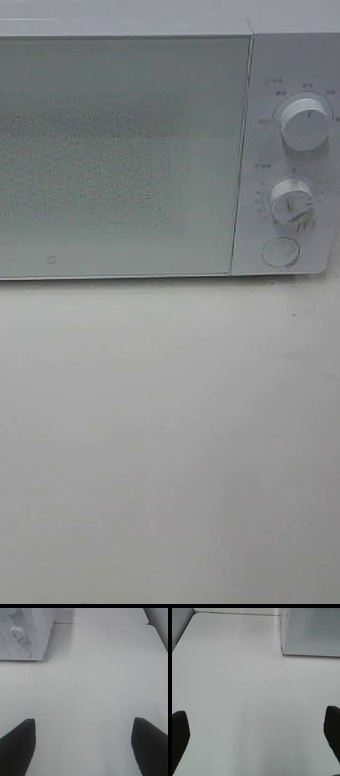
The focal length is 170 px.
right of the claw: the microwave at (x=326, y=630)? Write 1 for yes and 0 for no.
1
Would the hand remain short of the microwave at (x=326, y=630) following a 20 cm forward move along its axis? Write 1 for yes and 0 for no.
1
Operator here: in the gripper camera, should I jog up or down to aim at the microwave at (x=326, y=630)?
up
